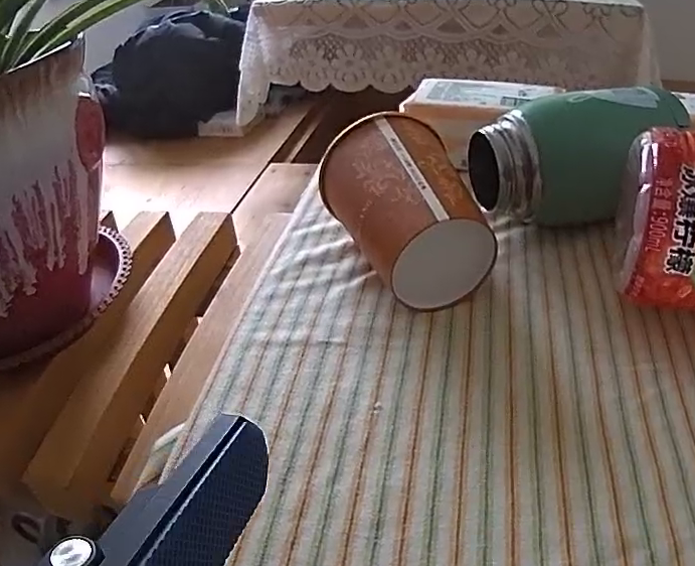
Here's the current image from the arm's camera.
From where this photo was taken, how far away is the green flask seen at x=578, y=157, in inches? 12.0
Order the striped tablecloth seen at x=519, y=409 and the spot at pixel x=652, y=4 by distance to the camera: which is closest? striped tablecloth seen at x=519, y=409
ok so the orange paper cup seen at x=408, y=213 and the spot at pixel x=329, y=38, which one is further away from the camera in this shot spot at pixel x=329, y=38
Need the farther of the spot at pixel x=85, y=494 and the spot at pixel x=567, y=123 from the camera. spot at pixel x=567, y=123
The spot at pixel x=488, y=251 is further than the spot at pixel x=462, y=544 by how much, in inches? 3.6
